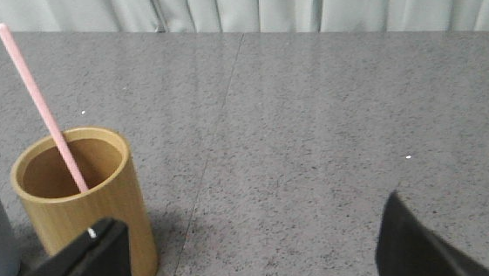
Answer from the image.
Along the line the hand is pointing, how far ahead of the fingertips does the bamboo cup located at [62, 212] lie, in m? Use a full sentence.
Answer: In the gripper's forward direction, the gap from the tips to the bamboo cup located at [62, 212] measures 0.147m.
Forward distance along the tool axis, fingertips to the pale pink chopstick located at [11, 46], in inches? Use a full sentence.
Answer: Looking down the gripper's axis, the fingertips are behind the pale pink chopstick located at [11, 46] by 8.4in.
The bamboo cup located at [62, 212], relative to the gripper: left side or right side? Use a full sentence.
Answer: Relative to the end effector, the bamboo cup located at [62, 212] falls on the left.
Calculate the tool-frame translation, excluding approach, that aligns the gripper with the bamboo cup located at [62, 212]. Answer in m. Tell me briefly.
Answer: Shift 0.122m left and 0.080m down.
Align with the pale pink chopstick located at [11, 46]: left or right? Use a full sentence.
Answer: Aligning the TCP with the pale pink chopstick located at [11, 46] requires a shift to the left.
